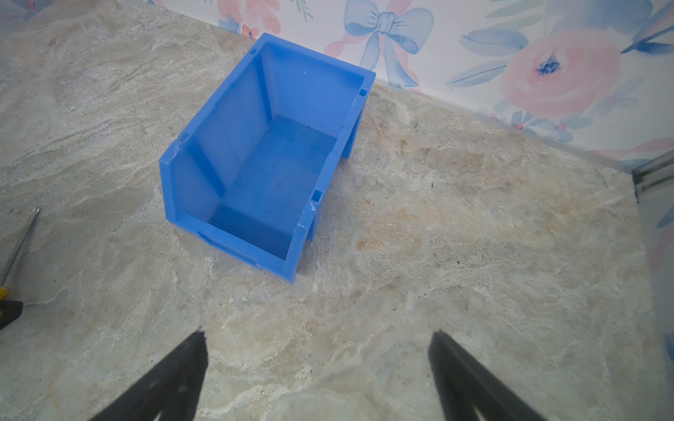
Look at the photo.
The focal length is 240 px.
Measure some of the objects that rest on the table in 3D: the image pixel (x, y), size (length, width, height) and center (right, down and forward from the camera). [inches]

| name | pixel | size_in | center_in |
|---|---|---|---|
| blue plastic bin | [250, 175] | [9.2, 6.1, 4.5] | [-2.7, -2.3, 11.4] |

